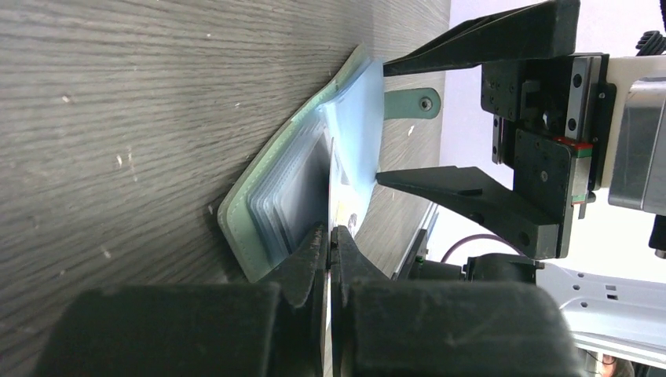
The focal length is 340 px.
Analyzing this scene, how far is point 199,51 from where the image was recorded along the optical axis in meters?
0.099

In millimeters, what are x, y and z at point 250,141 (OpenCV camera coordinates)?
(-31, -18, 126)

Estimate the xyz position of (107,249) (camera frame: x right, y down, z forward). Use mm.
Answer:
(-54, 14, 81)

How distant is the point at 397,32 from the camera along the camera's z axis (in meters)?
0.289

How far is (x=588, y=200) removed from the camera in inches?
6.63

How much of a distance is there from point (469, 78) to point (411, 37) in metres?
0.325

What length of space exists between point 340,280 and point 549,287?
0.372 metres

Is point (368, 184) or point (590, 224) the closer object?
point (368, 184)

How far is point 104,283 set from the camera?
0.081 metres

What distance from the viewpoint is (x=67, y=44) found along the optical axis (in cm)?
6.8

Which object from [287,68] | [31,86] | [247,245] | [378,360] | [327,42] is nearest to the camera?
[378,360]

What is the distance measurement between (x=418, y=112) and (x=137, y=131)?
0.196 meters

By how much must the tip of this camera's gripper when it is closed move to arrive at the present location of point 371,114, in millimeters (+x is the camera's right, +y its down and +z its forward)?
(26, -65, 59)

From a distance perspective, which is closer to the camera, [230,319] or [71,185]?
[230,319]

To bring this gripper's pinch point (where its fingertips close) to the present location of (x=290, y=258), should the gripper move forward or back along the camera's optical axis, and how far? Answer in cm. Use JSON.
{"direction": "back", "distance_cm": 4.9}

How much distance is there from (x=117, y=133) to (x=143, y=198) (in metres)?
0.018

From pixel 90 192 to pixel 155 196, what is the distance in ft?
0.056

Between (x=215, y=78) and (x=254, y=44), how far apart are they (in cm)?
2.4

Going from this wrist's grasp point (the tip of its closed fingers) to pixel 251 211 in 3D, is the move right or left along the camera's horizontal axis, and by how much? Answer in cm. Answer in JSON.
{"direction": "left", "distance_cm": 2.6}

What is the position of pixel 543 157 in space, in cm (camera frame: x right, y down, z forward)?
(11.2, -1.8, 17.8)

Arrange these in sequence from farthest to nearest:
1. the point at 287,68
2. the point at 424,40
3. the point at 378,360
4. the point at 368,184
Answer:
the point at 424,40
the point at 368,184
the point at 287,68
the point at 378,360

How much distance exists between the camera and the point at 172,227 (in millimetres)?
97

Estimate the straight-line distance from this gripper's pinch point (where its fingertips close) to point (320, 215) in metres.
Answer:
0.009

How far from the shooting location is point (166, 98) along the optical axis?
0.091m

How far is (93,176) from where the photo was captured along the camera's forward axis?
7.6 centimetres

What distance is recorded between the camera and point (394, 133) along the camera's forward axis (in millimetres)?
320

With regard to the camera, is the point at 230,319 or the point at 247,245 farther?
the point at 247,245
